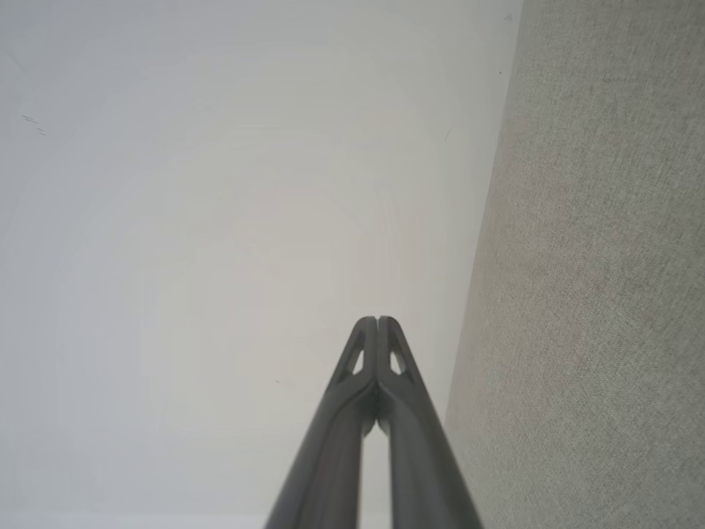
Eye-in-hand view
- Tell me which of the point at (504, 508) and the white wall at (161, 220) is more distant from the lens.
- the white wall at (161, 220)
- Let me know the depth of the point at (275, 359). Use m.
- 0.628 m
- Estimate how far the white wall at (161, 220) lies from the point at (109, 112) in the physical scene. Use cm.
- 14.9 cm
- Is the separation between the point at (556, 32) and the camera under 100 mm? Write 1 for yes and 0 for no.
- 0
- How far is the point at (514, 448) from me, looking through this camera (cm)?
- 27.7 cm
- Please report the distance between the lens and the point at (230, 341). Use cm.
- 61.0 cm
